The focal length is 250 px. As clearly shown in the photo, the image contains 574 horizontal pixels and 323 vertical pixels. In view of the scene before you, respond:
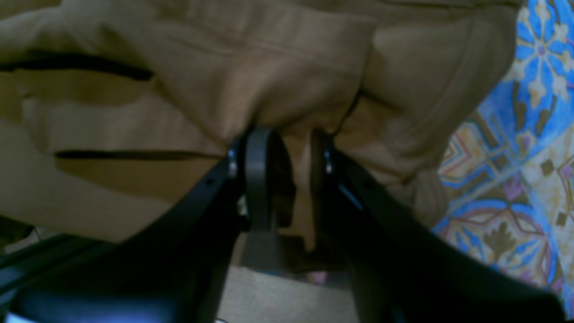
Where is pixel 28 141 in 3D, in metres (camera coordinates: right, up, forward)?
(-0.126, 0.010, 0.118)

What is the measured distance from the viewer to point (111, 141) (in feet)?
0.378

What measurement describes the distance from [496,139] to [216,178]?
14.7cm

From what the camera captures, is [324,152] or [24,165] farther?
[24,165]

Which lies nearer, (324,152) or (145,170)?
(324,152)

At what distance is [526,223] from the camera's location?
5.30 inches

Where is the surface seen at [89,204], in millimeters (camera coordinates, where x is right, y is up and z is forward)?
(-97, -21, 120)

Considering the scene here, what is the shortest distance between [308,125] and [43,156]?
13.0 centimetres

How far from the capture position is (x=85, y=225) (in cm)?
12.0

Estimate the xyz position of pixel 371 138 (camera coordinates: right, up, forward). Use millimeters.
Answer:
(39, 11, 114)

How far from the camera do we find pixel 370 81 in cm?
10.7

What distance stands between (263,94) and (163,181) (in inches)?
2.54

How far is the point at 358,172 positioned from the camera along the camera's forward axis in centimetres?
8.5

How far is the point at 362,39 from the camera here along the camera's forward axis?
0.106 m

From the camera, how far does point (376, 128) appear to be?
114 millimetres

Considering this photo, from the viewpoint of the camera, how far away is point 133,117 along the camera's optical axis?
116 millimetres

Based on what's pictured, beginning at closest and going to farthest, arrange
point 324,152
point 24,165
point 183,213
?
point 183,213, point 324,152, point 24,165

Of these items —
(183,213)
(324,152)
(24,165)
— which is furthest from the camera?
(24,165)

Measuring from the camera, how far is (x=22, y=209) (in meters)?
0.118

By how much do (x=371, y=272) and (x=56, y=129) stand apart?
0.486ft

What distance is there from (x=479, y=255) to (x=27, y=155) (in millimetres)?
241

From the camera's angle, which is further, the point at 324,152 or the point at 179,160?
the point at 179,160
